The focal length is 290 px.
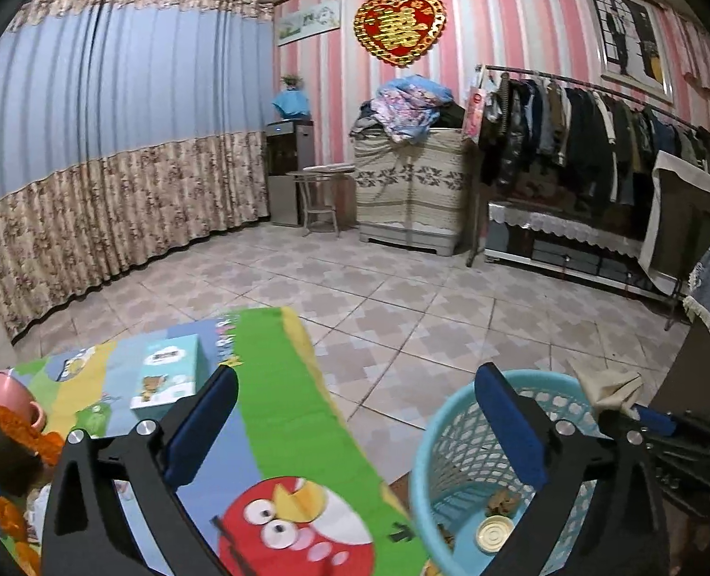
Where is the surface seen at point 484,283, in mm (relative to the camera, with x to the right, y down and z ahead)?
(747, -25, 1560)

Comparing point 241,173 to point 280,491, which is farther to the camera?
point 241,173

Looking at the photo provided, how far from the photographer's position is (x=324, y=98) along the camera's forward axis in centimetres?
231.0

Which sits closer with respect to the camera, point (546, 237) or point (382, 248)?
point (546, 237)

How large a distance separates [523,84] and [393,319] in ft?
5.262

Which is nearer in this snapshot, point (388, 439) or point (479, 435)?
point (479, 435)

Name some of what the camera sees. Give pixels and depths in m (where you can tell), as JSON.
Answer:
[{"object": "pink cup", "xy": [7, 392]}, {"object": "cartoon-bird mat", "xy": [284, 410], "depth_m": 0.263}, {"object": "basket", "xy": [430, 439], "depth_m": 0.207}, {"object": "teal tissue box", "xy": [169, 377], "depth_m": 0.231}, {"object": "clothes rack", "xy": [590, 124]}, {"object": "mask", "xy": [609, 387]}]

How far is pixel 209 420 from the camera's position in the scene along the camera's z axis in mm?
80

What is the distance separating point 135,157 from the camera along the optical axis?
1595mm

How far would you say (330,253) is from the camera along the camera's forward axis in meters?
2.013

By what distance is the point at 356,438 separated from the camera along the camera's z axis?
0.736m

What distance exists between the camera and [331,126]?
241.3 centimetres

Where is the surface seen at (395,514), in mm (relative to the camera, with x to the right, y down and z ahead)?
(30, 169, 167)

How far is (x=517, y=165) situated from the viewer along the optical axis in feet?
4.467

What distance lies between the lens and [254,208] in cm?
273.2

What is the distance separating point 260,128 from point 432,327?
2.535 m

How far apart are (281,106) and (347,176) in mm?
967

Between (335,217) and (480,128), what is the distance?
1.350 meters
